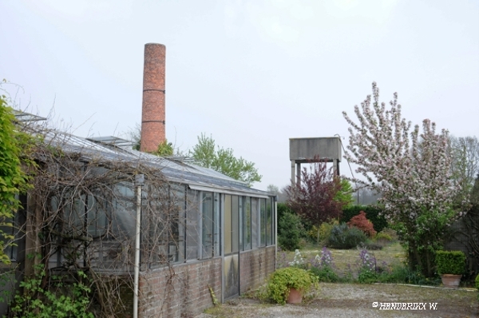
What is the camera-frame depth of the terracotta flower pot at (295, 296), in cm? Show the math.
Opposite edges: (287, 296), (302, 296)
Physical span across the line of sight ≈ 29.7 cm
Span in the image = 302 − 287 = 15 px
Focal length ≈ 520 px
Depth = focal length × physical span ÷ span in the image = 520 × 29.7 ÷ 15 = 1029.6 cm
